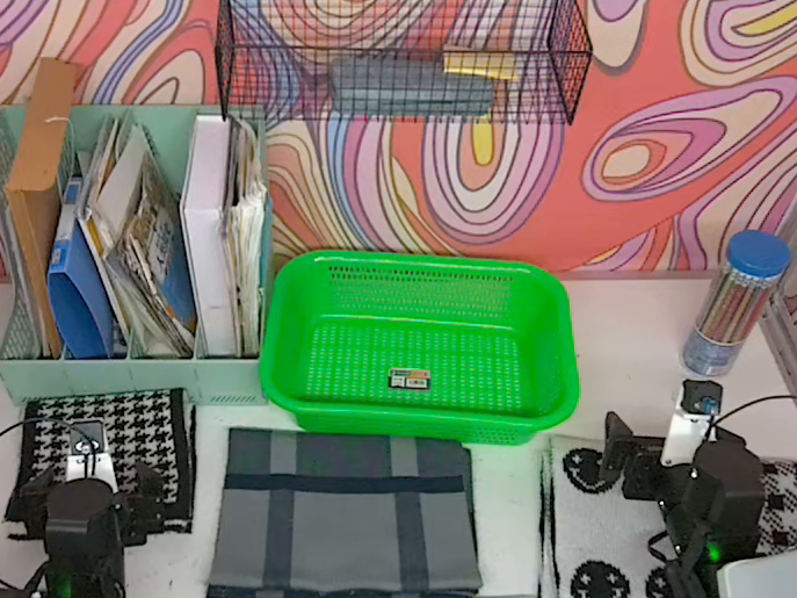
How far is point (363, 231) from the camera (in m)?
1.21
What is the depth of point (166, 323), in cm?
101.6
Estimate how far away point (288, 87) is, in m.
1.03
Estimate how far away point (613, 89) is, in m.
1.05
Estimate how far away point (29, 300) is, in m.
0.99
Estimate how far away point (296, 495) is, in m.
0.98
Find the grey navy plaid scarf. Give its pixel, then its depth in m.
(331, 514), 0.966 m
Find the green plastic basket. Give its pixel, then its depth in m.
(370, 348), 1.143 m
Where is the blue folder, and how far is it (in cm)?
(81, 319), 98.4 cm
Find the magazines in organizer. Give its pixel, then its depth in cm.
(138, 227), 98.2 cm
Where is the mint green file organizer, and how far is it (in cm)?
(130, 247), 95.4 cm
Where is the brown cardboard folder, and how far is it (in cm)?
(41, 179), 85.7 cm
